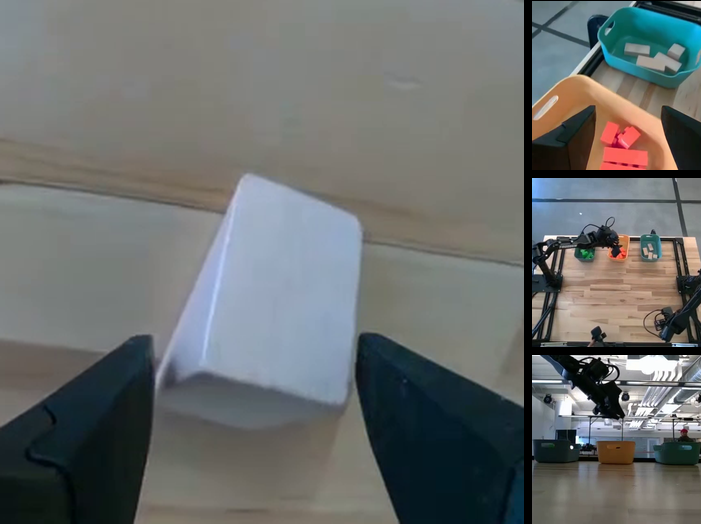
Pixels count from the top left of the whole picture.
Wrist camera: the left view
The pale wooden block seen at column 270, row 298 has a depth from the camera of 99 mm.
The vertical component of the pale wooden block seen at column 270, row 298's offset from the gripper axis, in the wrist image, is 15 mm up.
